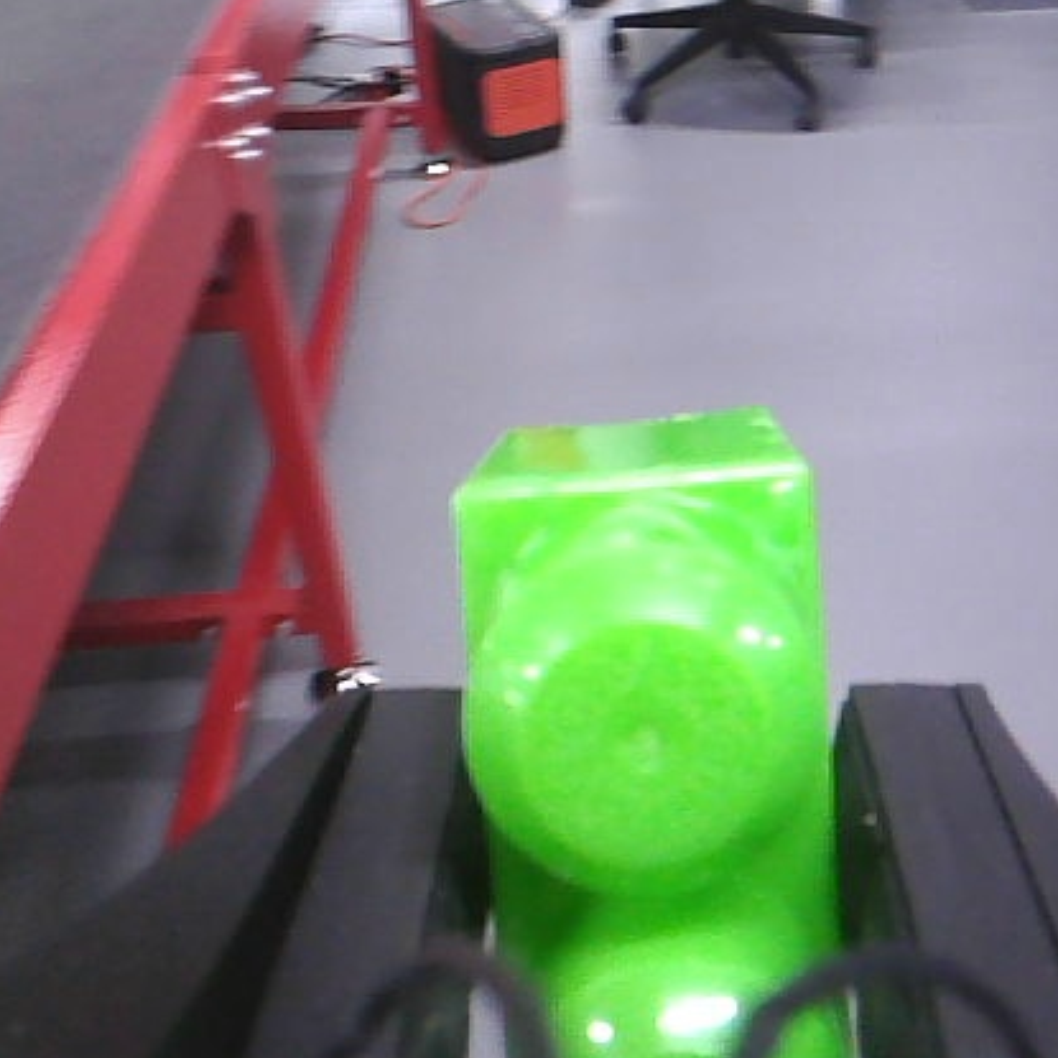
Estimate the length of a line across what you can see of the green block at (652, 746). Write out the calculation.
True size ≈ 2.9 cm
Endpoints: (465, 757), (829, 737)
Size in the image = √((829 − 465)² + (757 − 737)²) = 365 px
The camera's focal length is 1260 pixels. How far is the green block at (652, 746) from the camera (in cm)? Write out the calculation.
Distance from the camera = focal length × true size ÷ size in the image = 1260 × 2.9 ÷ 365 = 10.0 cm
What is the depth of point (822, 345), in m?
2.085
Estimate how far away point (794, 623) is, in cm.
9.8
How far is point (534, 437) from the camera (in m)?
0.130
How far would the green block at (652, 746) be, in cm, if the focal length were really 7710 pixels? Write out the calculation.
Distance from the camera = focal length × true size ÷ size in the image = 7710 × 2.9 ÷ 365 = 61.3 cm
